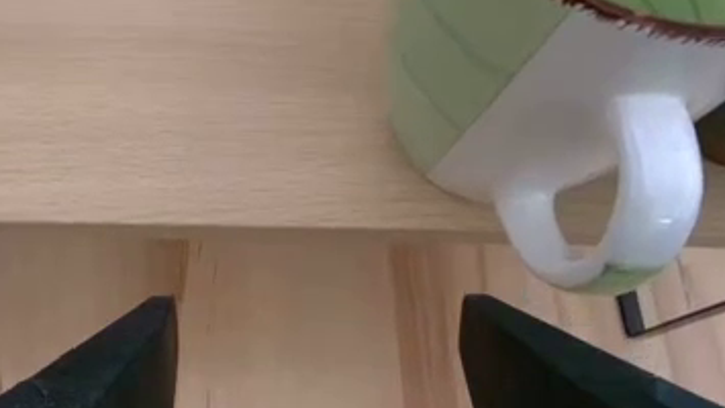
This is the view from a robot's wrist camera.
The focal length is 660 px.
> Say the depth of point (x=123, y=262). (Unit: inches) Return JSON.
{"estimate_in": 13.1}
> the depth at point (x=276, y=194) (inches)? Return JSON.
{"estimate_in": 8.4}
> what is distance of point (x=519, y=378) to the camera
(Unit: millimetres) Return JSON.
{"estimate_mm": 90}
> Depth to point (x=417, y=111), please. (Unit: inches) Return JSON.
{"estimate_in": 7.3}
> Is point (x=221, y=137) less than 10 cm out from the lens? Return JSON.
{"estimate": false}
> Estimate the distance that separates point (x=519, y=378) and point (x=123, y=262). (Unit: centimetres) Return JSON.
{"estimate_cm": 28.4}
